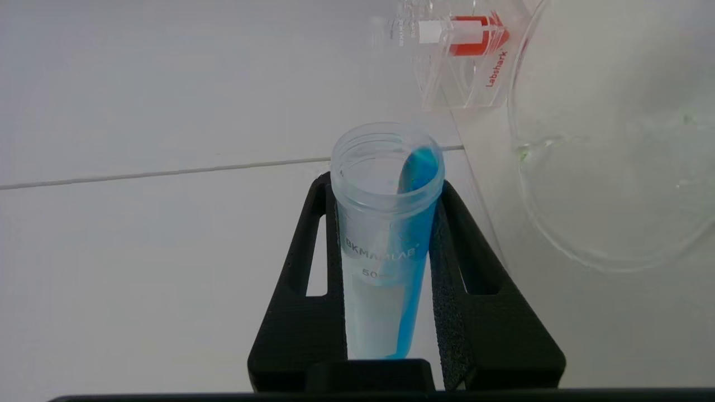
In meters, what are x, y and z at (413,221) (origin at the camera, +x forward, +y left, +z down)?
(0.105, -0.017, 0.007)

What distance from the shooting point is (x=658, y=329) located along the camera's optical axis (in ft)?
0.66

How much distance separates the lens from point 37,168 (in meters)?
0.40

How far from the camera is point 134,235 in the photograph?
0.37m

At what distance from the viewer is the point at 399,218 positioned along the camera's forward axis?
103 mm

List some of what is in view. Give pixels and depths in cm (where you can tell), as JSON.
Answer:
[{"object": "tube", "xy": [385, 245], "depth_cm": 11.0}, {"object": "beaker", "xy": [608, 139]}]

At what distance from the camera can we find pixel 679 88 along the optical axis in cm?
17.3

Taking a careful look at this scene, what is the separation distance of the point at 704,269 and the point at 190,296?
371mm

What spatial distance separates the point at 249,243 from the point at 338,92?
0.22 m

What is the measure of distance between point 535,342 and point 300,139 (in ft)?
1.26

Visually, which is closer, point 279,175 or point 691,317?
point 691,317

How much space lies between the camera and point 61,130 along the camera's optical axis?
1.379 feet

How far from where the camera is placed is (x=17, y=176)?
1.288 feet

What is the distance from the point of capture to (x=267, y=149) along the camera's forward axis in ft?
1.38

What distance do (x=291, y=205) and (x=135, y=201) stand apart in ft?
0.55

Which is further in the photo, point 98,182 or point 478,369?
point 98,182

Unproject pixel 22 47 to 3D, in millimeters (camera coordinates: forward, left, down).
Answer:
(476, 441, -200)
